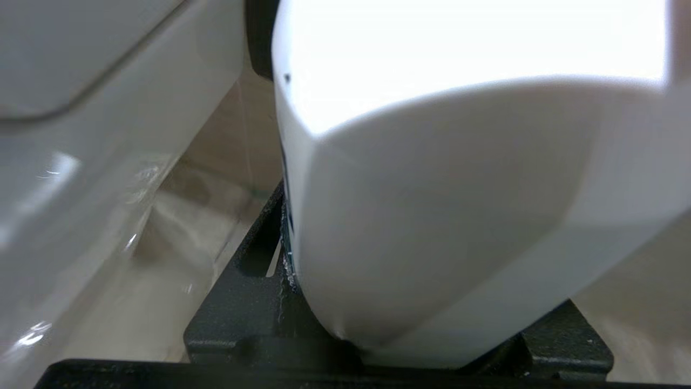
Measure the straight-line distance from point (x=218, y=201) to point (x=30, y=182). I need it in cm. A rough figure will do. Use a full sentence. Point (x=30, y=182) lies at a distance from point (x=218, y=201) of about 53 centimeters.
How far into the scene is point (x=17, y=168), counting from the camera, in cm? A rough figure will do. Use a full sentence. Point (x=17, y=168) appears at a camera distance of 12 centimeters.
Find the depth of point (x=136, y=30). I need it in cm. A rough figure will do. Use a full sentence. Measured from the camera, point (x=136, y=30) is 15 centimeters away.
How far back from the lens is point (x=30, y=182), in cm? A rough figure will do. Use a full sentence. The z-distance from the camera to point (x=30, y=182) is 13 centimeters.
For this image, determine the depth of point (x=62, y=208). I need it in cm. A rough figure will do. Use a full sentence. Seen from the camera, point (x=62, y=208) lies at a depth of 14 centimeters.
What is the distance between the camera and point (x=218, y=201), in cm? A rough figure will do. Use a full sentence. The image puts point (x=218, y=201) at a depth of 65 centimeters.
